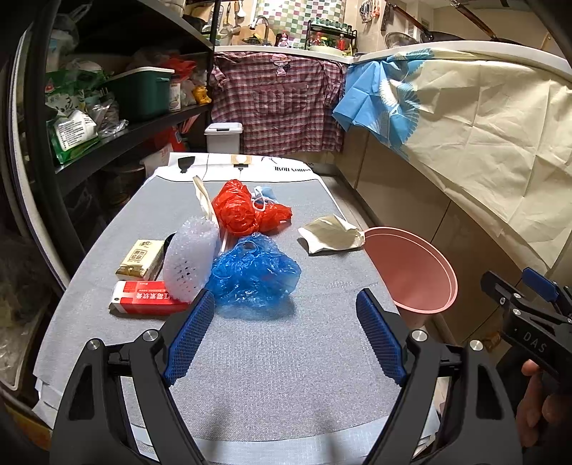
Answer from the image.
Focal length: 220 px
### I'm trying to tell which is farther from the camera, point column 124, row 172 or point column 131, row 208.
point column 124, row 172

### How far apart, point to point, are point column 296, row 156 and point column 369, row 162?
about 550 mm

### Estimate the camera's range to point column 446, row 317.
about 460 mm

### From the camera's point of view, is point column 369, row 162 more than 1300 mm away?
nope

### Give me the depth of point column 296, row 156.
about 1362 mm

